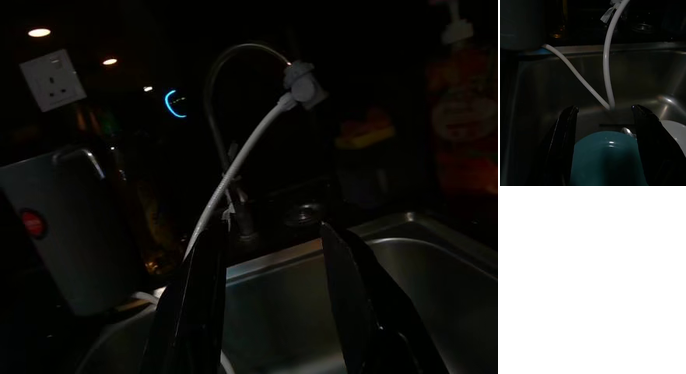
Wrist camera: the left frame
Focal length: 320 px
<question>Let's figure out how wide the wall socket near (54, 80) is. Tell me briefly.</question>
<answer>Probably around 79 mm.</answer>
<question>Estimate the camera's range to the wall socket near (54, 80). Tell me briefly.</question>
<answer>Approximately 492 mm.</answer>
